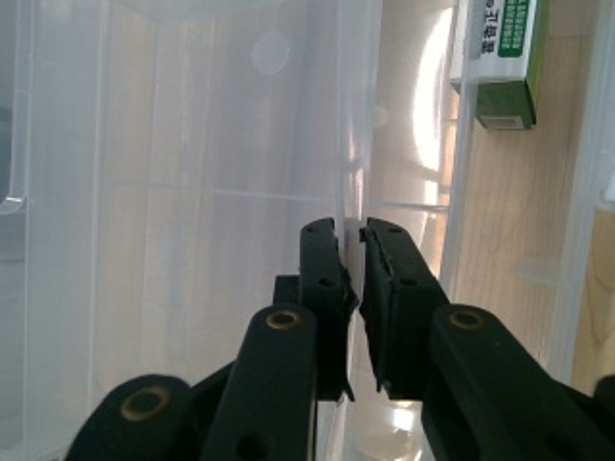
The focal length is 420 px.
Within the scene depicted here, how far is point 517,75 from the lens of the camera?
0.15 metres

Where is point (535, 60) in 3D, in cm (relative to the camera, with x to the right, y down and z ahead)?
(9.1, -6.8, 16.5)

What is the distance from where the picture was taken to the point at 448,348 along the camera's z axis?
0.211 ft

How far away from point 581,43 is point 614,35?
10.4 centimetres

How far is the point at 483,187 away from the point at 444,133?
0.134ft

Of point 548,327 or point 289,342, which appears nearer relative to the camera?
point 289,342

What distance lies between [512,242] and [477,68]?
0.12m

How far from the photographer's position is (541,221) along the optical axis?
23.1cm

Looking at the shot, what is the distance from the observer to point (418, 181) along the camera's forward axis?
0.26 meters

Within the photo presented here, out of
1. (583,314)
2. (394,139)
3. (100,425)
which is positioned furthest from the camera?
(394,139)

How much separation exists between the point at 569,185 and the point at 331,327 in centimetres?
20.3

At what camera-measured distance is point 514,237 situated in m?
0.24

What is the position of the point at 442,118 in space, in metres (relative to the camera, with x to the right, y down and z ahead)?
(0.083, -0.069, 0.256)

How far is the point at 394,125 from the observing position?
271 mm

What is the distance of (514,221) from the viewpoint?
0.779ft

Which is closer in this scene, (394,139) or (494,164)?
(494,164)

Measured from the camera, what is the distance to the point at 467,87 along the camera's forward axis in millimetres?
163

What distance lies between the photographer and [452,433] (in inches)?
2.57

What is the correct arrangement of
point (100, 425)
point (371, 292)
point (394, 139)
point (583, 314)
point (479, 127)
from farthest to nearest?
point (394, 139) → point (479, 127) → point (583, 314) → point (371, 292) → point (100, 425)

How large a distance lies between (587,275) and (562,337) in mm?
36

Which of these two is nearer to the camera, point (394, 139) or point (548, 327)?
point (548, 327)

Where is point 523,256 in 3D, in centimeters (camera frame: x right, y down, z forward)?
(12.3, 1.5, 23.5)

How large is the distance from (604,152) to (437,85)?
0.14m
